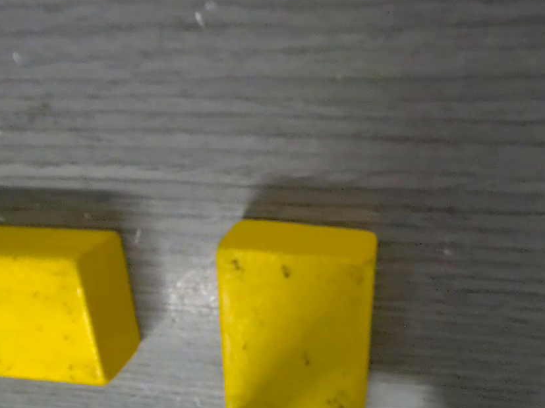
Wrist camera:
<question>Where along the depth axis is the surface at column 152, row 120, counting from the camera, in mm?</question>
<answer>94 mm</answer>
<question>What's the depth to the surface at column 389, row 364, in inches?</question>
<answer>3.8 in</answer>
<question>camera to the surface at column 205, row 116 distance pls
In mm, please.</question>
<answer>90 mm</answer>
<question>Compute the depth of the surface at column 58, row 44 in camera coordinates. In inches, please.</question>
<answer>3.7 in</answer>
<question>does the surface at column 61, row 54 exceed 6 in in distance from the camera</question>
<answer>no</answer>
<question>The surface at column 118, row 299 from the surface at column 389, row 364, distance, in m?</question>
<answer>0.062 m</answer>
